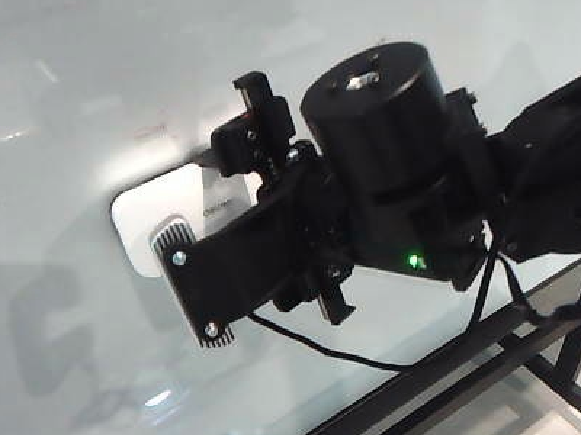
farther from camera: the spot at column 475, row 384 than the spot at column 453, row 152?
yes
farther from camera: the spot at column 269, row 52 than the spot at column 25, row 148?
yes
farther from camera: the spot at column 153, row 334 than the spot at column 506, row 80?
no
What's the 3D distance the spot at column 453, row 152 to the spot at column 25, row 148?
245 mm
